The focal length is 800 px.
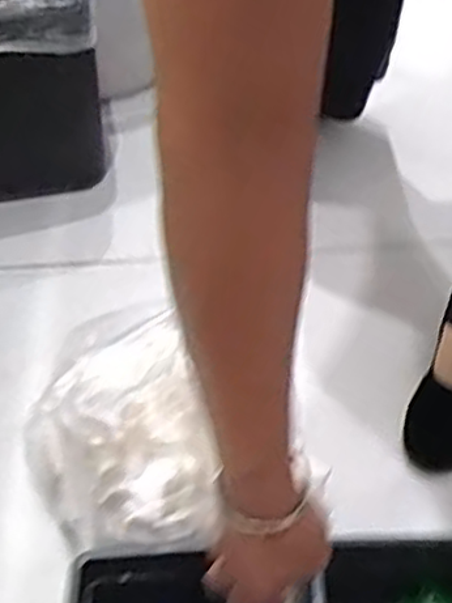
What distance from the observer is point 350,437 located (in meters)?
0.773

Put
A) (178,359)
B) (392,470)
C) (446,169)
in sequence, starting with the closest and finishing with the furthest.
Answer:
(178,359), (392,470), (446,169)

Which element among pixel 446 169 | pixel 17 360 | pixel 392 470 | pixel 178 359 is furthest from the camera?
pixel 446 169

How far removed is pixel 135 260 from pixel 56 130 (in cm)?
17.2

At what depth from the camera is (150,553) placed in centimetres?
61.6

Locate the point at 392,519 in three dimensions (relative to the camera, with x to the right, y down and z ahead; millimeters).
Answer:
(154, 201, 736)

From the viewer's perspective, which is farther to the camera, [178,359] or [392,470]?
[392,470]

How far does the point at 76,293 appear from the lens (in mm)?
919

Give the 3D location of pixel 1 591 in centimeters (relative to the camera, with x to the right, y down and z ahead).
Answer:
(-19.2, 25.0, 72.0)

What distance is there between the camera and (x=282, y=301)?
1.223 ft

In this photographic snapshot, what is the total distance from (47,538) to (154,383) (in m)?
0.242

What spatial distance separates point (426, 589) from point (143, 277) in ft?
1.564

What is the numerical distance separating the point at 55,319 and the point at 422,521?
44.1 cm

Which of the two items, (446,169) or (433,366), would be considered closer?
(433,366)

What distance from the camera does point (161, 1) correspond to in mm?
285

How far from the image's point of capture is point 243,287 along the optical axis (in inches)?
13.47

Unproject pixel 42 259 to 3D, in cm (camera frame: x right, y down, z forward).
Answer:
(-20.6, -4.8, 93.0)

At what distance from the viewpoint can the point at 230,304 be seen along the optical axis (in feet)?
1.129

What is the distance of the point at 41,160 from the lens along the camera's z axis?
943 millimetres

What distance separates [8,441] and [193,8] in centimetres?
61.6

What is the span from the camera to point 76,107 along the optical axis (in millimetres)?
927

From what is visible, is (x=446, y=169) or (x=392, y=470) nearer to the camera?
(x=392, y=470)

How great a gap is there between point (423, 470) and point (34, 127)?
554 mm
